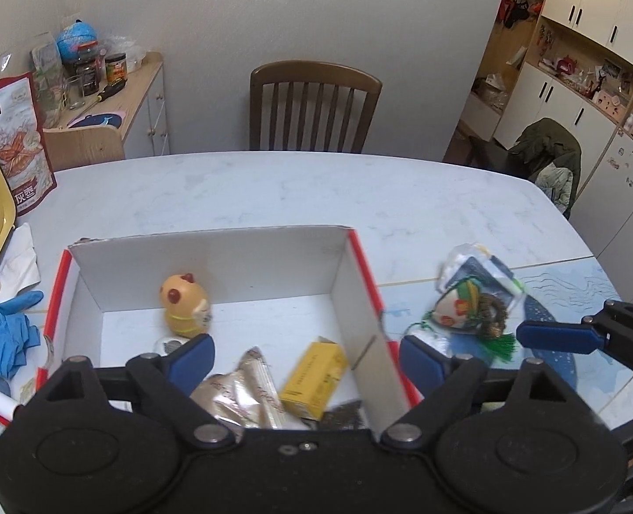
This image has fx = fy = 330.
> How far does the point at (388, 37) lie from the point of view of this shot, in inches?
Somewhere near 38.8 inches.
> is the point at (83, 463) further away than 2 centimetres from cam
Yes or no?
yes
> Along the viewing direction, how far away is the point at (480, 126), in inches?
Somewhere near 99.2 inches.
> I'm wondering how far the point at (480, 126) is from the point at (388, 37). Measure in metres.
They're about 1.992 metres apart.
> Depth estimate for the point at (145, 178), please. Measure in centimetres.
Somewhere near 46.7 centimetres.
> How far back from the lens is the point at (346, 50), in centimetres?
The point at (346, 50) sits about 99.8 centimetres away.
